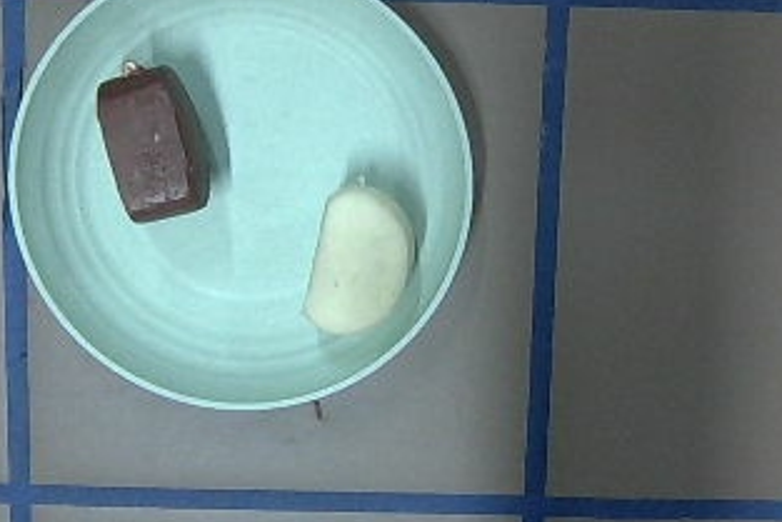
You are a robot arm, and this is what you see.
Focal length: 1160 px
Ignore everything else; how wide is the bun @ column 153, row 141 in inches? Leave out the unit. 1.5
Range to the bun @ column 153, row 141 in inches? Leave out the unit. 18.7
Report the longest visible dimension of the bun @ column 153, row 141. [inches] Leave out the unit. 2.5
